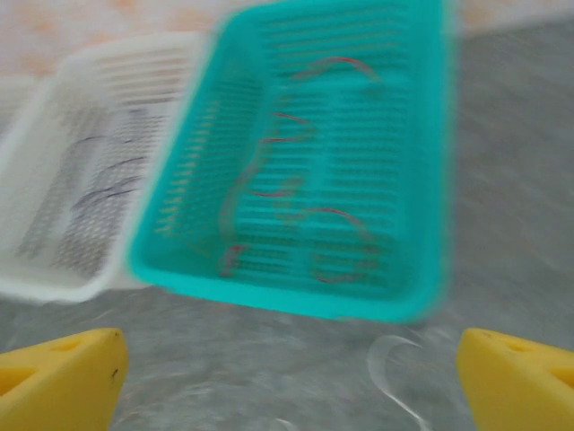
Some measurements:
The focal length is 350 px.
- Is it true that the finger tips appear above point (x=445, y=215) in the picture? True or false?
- False.
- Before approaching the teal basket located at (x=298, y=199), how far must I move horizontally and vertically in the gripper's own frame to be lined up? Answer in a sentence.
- In the end effector's frame, pointing the fingers straight at the teal basket located at (x=298, y=199) calls for a shift of 0.8 centimetres right and 9.0 centimetres down.
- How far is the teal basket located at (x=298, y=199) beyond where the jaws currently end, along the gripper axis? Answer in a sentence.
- Projected onto the approach axis, the distance from the fingertips to the teal basket located at (x=298, y=199) comes to 30.0 centimetres.
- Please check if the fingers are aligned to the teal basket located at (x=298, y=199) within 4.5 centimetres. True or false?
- False.
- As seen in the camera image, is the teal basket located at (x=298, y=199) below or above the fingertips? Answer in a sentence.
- The teal basket located at (x=298, y=199) appears above the fingertips in the camera image.
